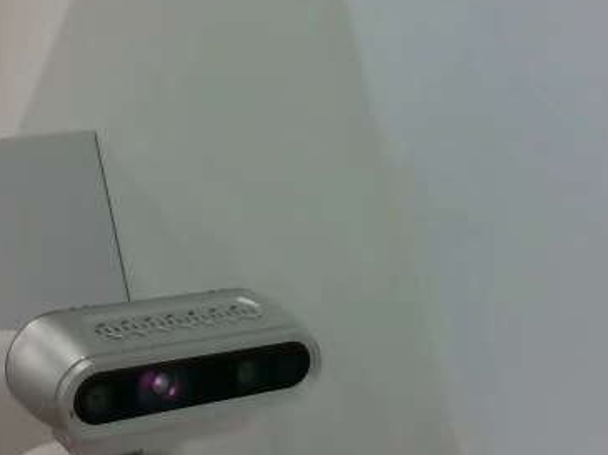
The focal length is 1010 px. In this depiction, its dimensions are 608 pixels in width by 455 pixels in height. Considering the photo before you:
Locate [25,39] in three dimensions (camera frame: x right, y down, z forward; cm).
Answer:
(-64.9, -44.0, 237.6)

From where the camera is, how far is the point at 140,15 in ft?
5.665

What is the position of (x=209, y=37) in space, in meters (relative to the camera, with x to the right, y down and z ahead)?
(-0.140, -0.281, 1.495)

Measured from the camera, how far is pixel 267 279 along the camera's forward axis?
143.0 centimetres

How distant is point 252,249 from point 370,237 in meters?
0.319

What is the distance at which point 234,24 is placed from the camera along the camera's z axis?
1.415m

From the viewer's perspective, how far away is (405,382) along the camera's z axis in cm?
115.9

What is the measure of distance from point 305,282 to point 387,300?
0.194 meters

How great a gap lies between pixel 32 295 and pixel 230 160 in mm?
642

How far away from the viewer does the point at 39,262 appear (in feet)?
6.368

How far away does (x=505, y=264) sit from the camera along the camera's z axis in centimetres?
78.5

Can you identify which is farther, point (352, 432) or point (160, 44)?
point (160, 44)

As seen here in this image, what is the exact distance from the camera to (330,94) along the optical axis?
121.0 centimetres

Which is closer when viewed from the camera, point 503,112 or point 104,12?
point 503,112

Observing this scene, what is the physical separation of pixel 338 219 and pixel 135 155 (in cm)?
70.2

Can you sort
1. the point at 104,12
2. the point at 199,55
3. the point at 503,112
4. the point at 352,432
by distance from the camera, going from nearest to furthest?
the point at 503,112, the point at 352,432, the point at 199,55, the point at 104,12

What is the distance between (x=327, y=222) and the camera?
1257mm

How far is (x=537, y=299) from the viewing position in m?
0.755

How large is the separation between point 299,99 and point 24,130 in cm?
138.7

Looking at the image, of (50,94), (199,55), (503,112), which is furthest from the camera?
(50,94)

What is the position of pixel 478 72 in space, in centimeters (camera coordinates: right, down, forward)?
(13.7, -12.1, 78.7)

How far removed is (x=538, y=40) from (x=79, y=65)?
4.870ft

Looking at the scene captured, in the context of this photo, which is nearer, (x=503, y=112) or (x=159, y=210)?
(x=503, y=112)
